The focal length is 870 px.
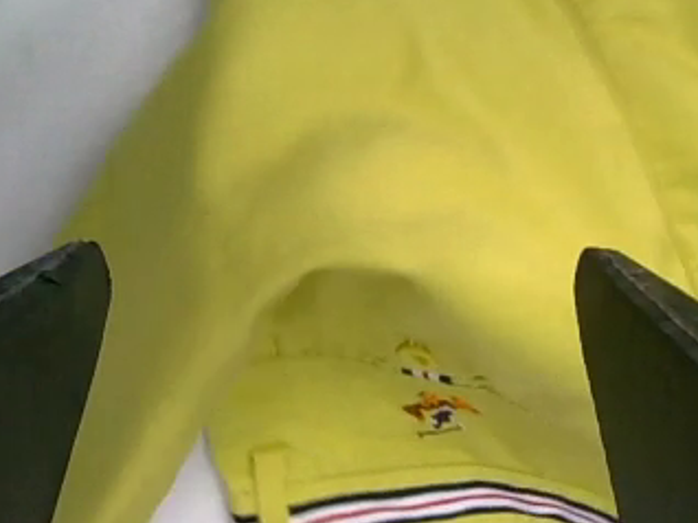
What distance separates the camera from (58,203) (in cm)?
32.9

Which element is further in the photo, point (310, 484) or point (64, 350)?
point (310, 484)

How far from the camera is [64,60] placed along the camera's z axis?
318mm

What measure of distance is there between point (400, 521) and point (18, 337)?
290mm

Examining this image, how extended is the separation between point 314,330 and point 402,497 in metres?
0.09

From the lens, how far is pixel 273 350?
0.34 meters

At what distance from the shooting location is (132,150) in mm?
303

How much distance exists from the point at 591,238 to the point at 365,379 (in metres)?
0.12

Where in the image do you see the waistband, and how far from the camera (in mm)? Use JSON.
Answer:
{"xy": [431, 510], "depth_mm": 385}

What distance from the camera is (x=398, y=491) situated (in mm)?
379

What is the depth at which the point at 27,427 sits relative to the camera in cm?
12.3

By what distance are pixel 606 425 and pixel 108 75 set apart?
248 mm

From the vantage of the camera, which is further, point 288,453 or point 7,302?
point 288,453

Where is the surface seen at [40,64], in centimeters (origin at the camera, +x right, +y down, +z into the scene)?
(-11.5, -7.3, 31.7)

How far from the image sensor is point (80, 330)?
0.14 metres

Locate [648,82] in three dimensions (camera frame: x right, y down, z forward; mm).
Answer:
(105, -62, 293)

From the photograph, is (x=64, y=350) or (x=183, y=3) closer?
(x=64, y=350)

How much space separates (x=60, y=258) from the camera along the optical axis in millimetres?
138
